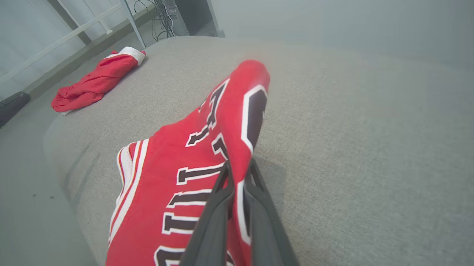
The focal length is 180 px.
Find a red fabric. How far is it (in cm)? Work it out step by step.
Location: (76, 96)
Edges: (55, 111), (133, 57)
Apparent span = √((133 − 55)² + (111 − 57)²) = 95 px
Actual span ≈ 23.5 cm
Depth = focal length × actual span ÷ apparent span = 180 × 23.5 ÷ 95 = 44.5 cm
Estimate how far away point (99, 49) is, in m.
1.996
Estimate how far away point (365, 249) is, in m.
0.141
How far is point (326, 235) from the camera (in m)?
0.153
